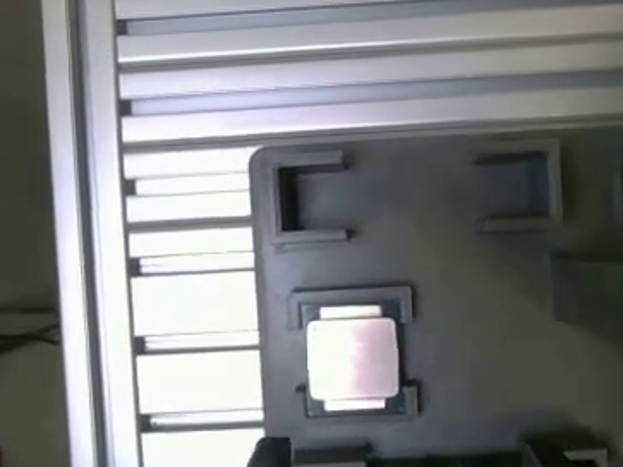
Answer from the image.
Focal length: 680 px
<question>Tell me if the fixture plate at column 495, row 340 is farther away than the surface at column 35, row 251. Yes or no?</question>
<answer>no</answer>
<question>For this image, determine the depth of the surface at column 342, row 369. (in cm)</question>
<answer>31.1</answer>
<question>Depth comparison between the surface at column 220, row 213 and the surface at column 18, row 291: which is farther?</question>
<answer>surface at column 18, row 291</answer>
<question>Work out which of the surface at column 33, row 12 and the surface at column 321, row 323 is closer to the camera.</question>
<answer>surface at column 321, row 323</answer>
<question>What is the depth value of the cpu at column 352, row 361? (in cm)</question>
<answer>31.0</answer>
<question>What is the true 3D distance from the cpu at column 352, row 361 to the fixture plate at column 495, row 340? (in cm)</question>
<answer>7.0</answer>
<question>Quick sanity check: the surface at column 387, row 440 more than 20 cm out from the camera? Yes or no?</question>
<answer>yes</answer>
